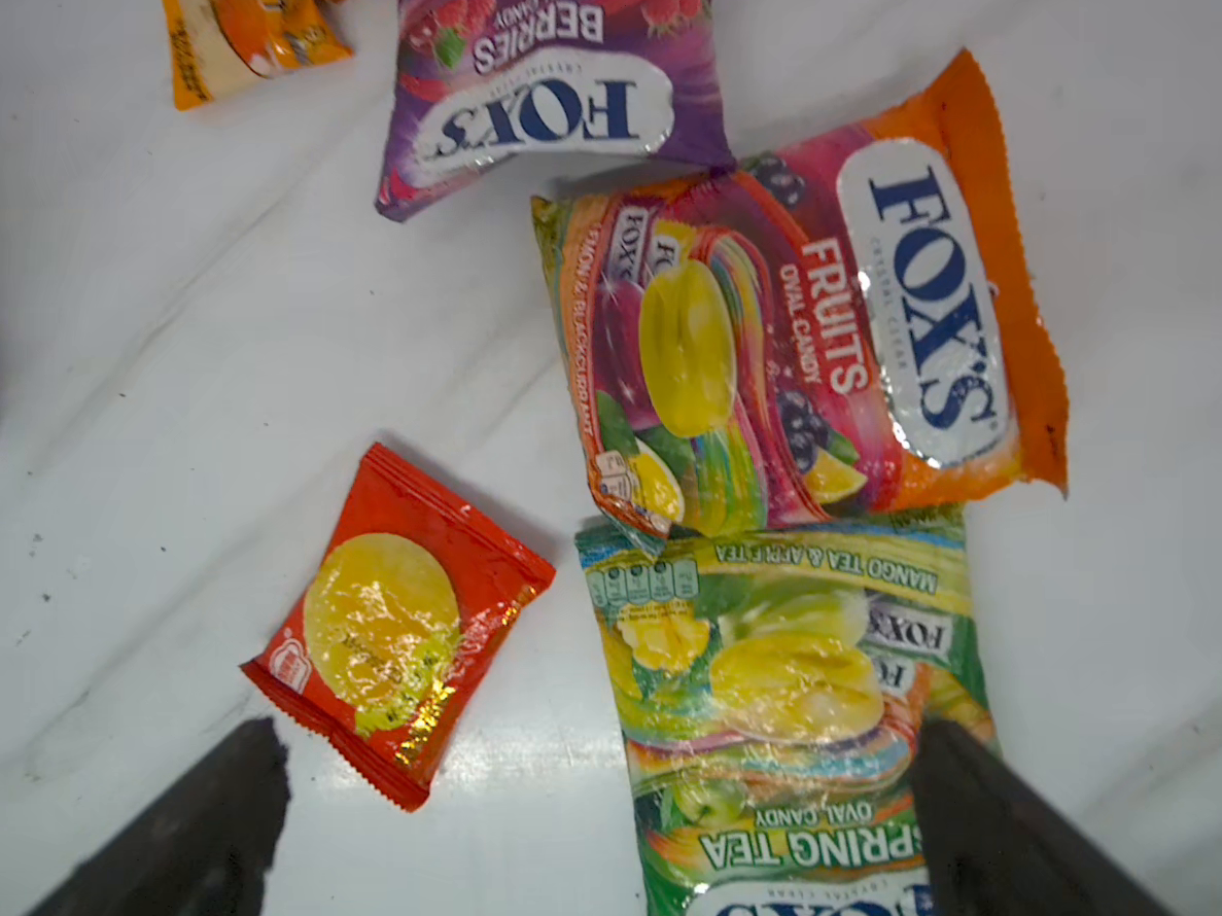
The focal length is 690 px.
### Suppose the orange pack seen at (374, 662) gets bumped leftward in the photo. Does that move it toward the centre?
no

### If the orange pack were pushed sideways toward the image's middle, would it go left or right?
right

